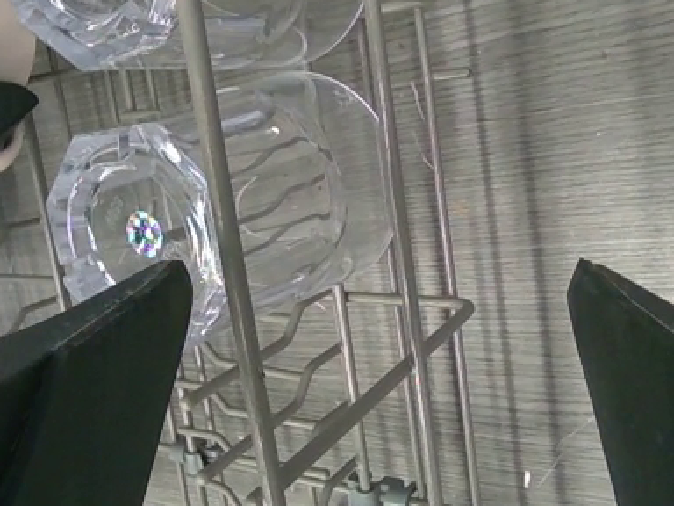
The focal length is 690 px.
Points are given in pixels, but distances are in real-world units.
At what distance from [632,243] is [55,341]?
0.697 feet

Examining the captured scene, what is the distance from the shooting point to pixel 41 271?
45.9 cm

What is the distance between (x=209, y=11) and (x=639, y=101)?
0.497ft

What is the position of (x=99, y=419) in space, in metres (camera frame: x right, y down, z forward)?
(-0.036, 0.025, 0.110)

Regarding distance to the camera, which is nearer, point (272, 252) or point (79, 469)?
point (79, 469)

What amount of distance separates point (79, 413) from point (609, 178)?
0.207m

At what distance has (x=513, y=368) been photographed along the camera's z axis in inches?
11.51

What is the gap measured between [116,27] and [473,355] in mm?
198

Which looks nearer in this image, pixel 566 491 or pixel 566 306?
pixel 566 306

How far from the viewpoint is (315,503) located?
34.0 centimetres

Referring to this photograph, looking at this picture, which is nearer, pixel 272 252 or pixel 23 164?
pixel 272 252

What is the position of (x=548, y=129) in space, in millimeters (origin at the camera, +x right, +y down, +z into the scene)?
(81, -47, 255)

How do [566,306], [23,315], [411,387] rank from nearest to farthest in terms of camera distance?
[566,306]
[411,387]
[23,315]

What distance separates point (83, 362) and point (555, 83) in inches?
8.02

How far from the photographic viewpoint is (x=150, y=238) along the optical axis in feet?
0.644

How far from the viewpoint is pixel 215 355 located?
1.189 feet

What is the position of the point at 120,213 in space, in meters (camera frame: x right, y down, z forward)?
(-0.061, -0.012, 0.200)

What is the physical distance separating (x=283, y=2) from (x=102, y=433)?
0.138 metres

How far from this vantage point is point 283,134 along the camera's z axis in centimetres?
21.1

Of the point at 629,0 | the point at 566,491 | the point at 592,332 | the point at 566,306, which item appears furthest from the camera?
the point at 566,491

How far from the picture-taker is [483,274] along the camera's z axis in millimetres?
288

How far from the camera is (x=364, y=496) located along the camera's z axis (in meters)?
0.292

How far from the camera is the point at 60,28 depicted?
187 mm
